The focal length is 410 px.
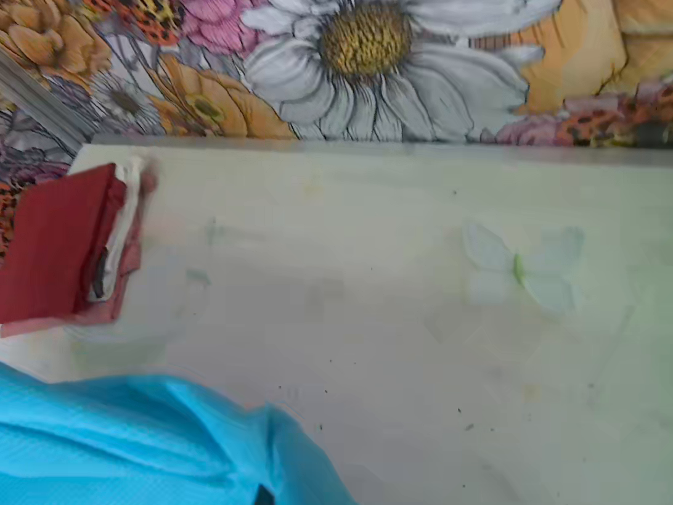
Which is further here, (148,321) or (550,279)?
(148,321)

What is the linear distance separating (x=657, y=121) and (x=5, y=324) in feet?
2.770

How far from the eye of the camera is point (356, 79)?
0.465m

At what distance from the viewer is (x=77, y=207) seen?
58.4 centimetres

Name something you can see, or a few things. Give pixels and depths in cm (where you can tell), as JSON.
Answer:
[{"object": "white shirt", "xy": [126, 216], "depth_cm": 58.4}, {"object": "pinkish shirt", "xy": [46, 326]}]

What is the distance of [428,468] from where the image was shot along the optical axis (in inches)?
14.50

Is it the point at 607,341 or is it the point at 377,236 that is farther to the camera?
the point at 377,236

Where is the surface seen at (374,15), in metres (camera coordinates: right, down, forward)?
(0.033, -0.207, 0.386)

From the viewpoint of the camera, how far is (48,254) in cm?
56.3

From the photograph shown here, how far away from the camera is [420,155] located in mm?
496

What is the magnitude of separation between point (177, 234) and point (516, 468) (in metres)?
0.469

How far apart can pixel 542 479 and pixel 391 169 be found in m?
0.315

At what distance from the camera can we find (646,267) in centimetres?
38.0

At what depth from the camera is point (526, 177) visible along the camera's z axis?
0.445m

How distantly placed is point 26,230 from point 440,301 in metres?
0.626

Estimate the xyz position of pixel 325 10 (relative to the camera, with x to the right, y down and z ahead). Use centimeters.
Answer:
(-1.3, -21.9, 39.5)

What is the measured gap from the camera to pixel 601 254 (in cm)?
39.5

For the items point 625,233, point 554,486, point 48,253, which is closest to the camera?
point 554,486
